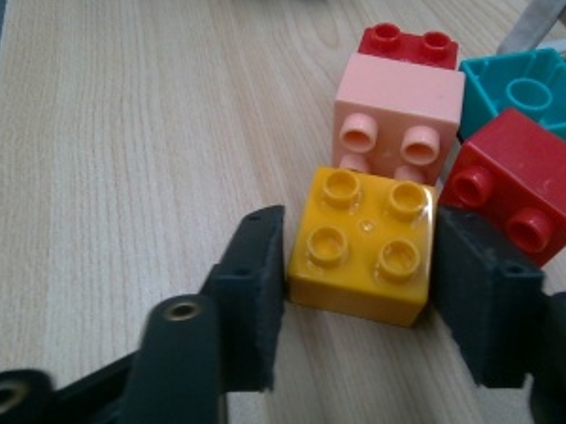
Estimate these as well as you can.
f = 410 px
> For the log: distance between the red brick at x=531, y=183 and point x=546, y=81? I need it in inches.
2.1 inches.
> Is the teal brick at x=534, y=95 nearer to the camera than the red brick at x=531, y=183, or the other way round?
The red brick.
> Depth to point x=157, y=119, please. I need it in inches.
5.7 inches.
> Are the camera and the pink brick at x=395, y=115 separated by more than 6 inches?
No.
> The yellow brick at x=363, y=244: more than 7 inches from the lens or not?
No.
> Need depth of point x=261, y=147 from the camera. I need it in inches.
5.3 inches.
